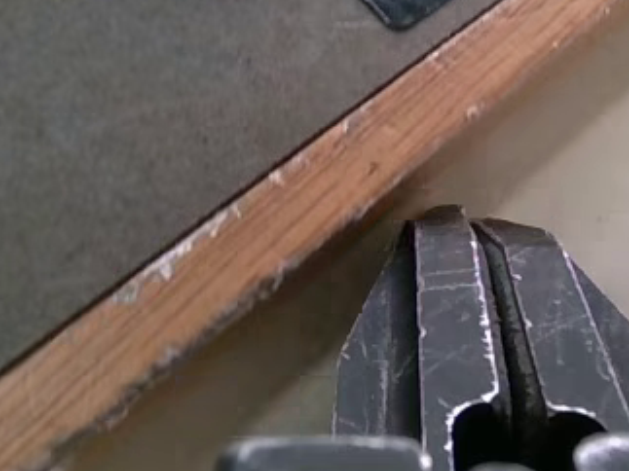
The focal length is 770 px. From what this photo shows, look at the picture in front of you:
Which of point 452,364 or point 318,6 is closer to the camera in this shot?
point 452,364

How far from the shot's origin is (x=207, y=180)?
3.58 inches

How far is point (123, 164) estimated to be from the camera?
0.298 ft

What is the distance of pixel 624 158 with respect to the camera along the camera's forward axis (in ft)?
0.384

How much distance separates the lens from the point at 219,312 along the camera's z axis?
0.083 m

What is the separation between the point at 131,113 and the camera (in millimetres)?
93

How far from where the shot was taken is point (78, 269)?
0.087m

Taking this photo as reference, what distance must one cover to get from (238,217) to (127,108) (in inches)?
0.78

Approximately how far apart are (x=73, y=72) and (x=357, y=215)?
0.123ft

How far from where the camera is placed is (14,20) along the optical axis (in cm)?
9.5

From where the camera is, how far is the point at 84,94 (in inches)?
3.66

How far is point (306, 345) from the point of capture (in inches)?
4.11

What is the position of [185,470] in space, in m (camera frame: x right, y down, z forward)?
(-0.016, 0.029, 0.098)

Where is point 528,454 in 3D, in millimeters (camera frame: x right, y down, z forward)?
(19, 19, 65)

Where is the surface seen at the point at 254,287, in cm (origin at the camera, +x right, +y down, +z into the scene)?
(-0.6, 0.6, 8.4)

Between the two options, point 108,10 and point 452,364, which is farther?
point 108,10

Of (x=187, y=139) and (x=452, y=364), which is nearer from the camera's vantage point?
(x=452, y=364)

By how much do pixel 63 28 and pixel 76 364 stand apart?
4.1 centimetres

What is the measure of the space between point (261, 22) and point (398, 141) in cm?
2.4

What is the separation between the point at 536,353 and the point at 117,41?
6.2cm

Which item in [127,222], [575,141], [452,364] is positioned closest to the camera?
[452,364]

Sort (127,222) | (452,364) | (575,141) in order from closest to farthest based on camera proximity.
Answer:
(452,364)
(127,222)
(575,141)
